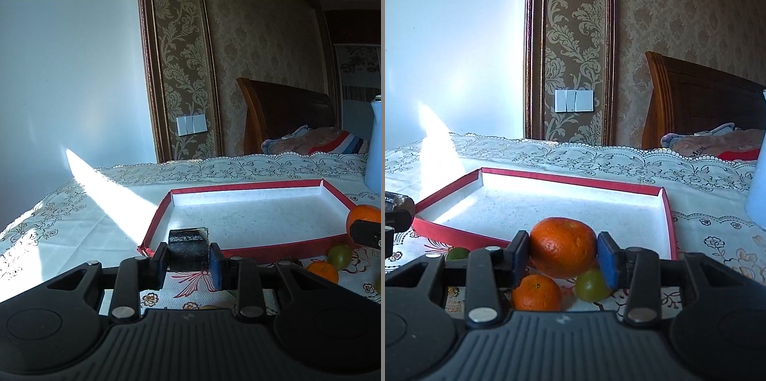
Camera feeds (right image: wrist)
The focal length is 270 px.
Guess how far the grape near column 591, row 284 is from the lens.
230 mm

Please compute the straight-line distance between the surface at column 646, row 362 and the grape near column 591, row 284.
192 mm

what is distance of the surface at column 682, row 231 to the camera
351 mm

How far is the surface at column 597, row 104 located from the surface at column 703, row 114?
697 mm

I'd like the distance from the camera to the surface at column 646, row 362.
44 mm

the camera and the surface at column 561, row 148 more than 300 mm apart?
Yes

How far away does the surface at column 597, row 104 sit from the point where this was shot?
1111 mm

